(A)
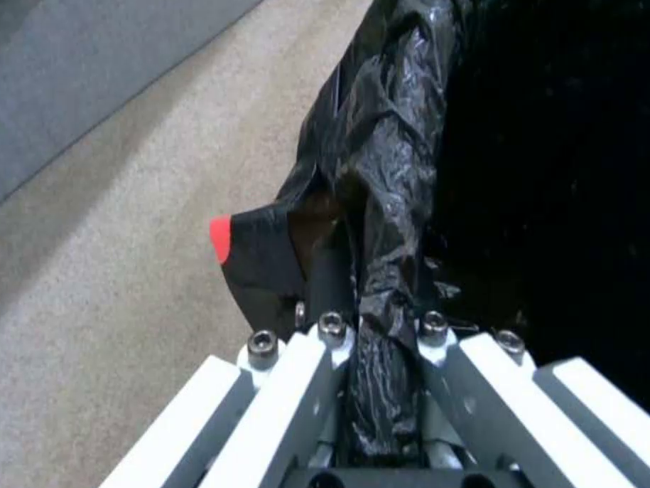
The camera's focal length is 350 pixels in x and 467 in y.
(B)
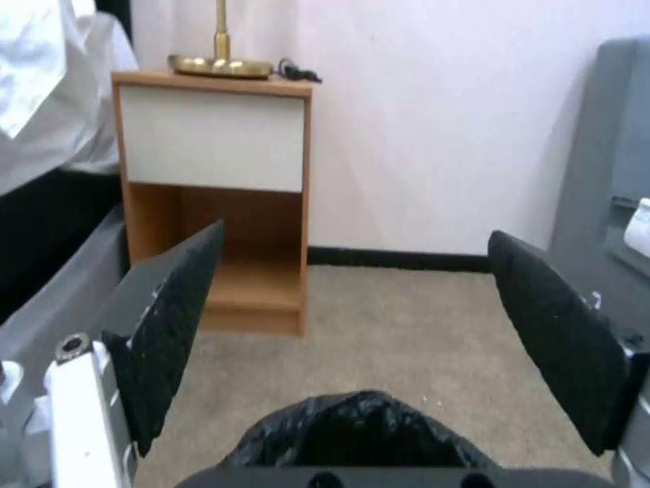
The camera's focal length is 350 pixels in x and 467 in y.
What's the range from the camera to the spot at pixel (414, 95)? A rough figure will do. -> 102 centimetres.
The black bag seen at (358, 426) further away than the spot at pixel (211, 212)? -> No.
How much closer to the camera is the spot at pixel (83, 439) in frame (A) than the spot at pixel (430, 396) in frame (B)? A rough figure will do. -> 36 centimetres.
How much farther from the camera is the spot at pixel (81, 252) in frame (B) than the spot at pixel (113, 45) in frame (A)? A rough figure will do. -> 17 centimetres.
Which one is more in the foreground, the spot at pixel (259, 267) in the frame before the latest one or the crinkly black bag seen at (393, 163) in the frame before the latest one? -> The crinkly black bag seen at (393, 163) in the frame before the latest one.
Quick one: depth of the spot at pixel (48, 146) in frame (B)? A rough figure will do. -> 49 centimetres.
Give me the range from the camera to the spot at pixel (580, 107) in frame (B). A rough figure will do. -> 103 centimetres.
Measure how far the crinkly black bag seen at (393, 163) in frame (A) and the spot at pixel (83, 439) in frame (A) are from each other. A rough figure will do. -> 40 centimetres.
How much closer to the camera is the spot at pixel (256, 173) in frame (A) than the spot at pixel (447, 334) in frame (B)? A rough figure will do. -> 37 centimetres.
